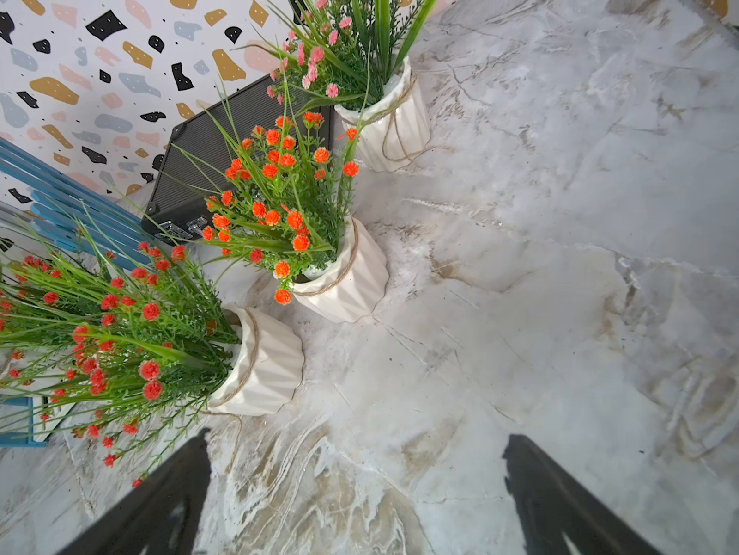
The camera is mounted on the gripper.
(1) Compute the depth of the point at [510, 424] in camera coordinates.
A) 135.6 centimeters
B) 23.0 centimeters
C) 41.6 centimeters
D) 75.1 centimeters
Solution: B
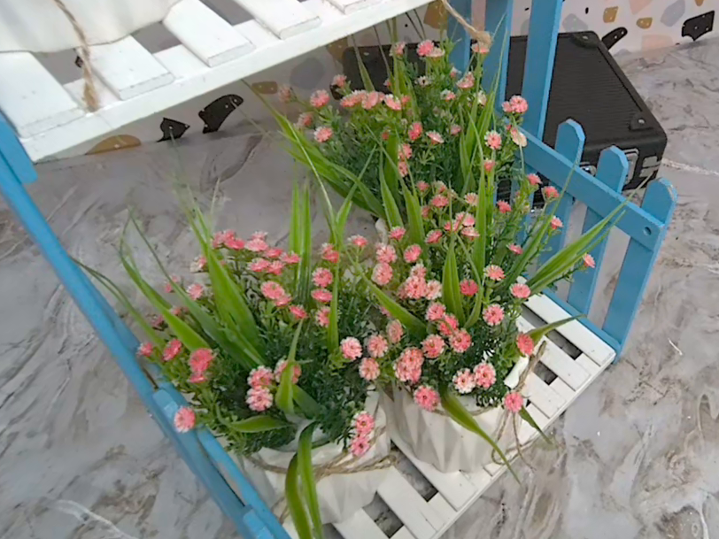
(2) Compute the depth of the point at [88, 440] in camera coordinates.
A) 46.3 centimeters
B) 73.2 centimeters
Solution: A
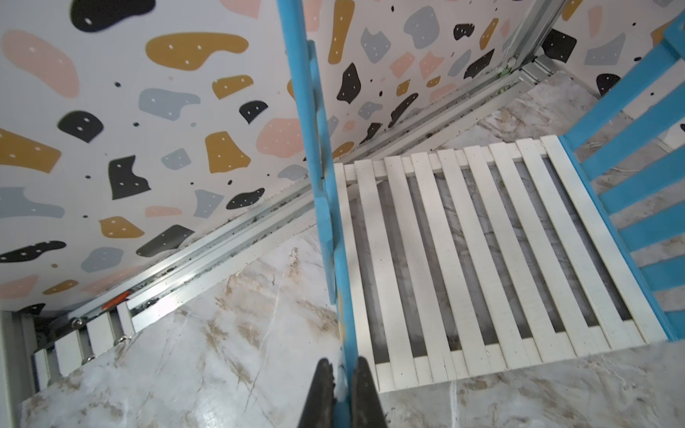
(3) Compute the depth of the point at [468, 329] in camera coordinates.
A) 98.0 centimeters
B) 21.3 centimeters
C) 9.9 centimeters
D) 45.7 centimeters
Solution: B
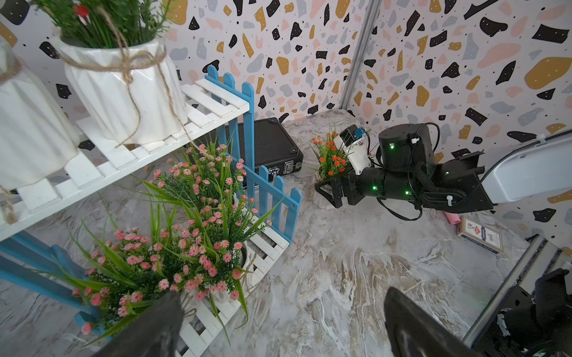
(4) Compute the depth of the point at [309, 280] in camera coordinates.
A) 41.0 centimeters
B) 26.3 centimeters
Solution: A
